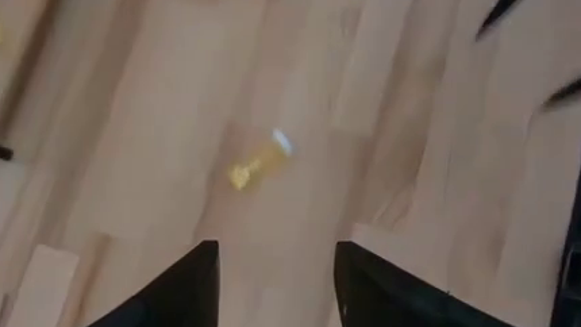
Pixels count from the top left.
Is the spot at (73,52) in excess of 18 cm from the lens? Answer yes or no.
Yes

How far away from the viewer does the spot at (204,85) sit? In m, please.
0.418 m

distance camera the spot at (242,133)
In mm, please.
414 mm

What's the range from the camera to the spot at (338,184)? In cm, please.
41.7 cm

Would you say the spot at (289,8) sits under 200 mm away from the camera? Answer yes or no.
No

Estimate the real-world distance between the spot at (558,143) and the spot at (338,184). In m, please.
0.220 m

